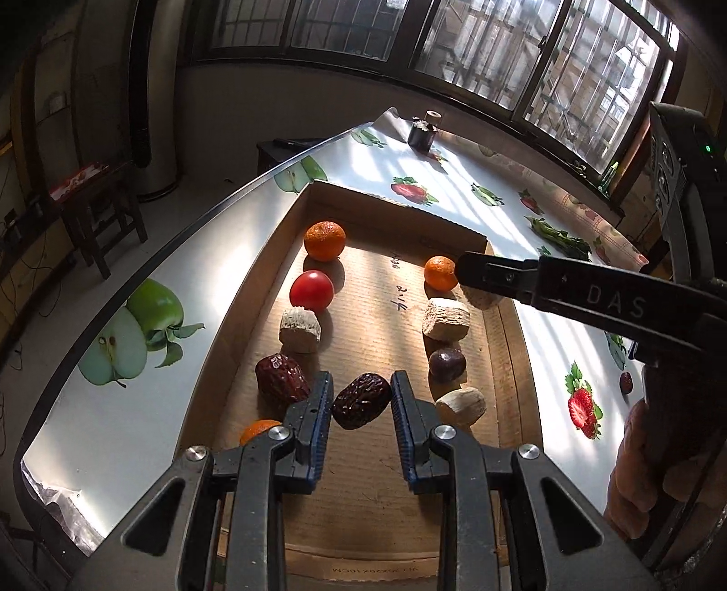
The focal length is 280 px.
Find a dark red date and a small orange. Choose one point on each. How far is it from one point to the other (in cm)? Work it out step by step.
Dark red date: at (361, 401), depth: about 10.9 cm
Small orange: at (440, 273), depth: about 23.8 cm
Offset in the image plane: about 9.6 cm
Depth offset = 23.8 - 10.9 = 12.9 cm
Total distance = sqrt(offset in the image plane^2 + depth offset^2) = sqrt(9.6^2 + 12.9^2) = 16.1 cm
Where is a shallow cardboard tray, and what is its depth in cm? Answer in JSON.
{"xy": [290, 214], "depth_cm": 22.6}
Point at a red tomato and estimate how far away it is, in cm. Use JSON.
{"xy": [311, 290], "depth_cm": 18.6}
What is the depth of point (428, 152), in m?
0.561
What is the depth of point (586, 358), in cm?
26.2
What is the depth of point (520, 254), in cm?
36.1
